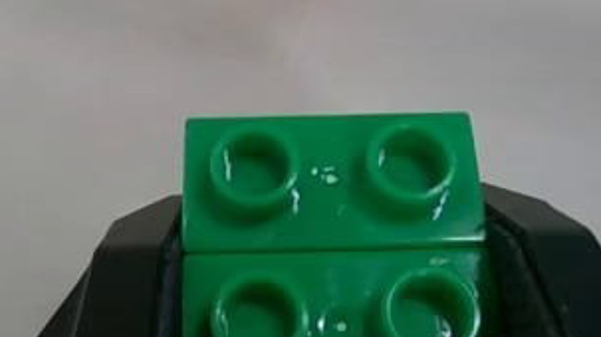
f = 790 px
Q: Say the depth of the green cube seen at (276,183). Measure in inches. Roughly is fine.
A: 3 inches
